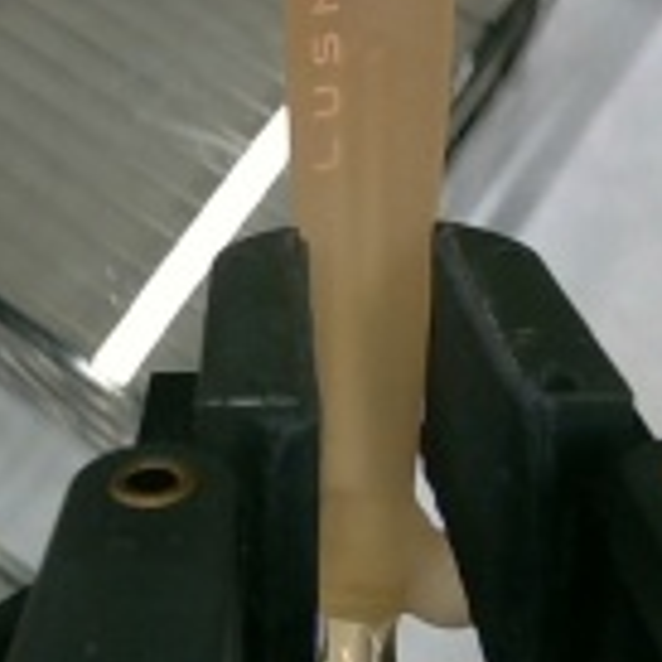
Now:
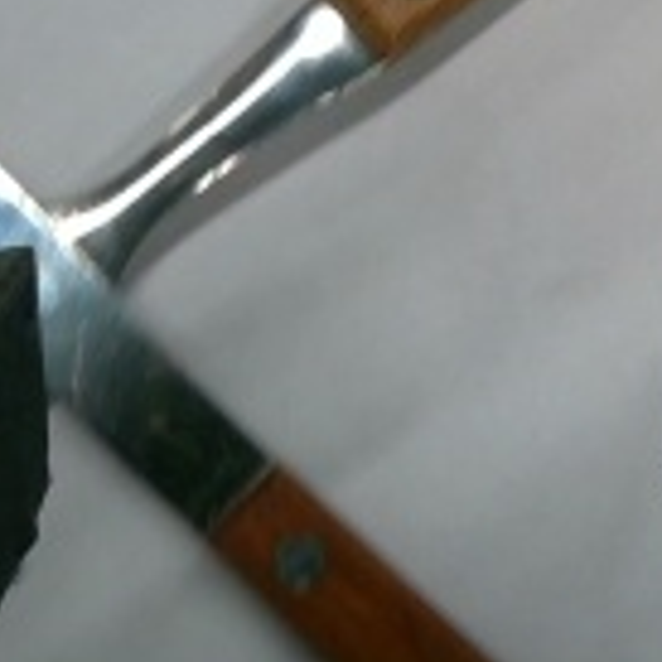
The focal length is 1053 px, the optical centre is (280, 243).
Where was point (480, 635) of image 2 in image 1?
out of view
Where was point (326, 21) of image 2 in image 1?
out of view
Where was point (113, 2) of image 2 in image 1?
out of view
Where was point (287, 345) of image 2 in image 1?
out of view
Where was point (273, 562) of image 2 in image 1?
out of view
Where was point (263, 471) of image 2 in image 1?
out of view
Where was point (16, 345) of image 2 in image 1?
on the gripper
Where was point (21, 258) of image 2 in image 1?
on the gripper
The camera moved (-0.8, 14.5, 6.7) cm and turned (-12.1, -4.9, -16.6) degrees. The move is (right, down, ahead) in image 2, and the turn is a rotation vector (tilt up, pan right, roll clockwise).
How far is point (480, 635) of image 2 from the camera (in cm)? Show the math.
Same point in image 1: out of view, so can't triangulate
Estimated depth ~ 13.0 cm
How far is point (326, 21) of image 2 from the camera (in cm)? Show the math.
Same point in image 1: out of view, so can't triangulate
Estimated depth ~ 13.6 cm
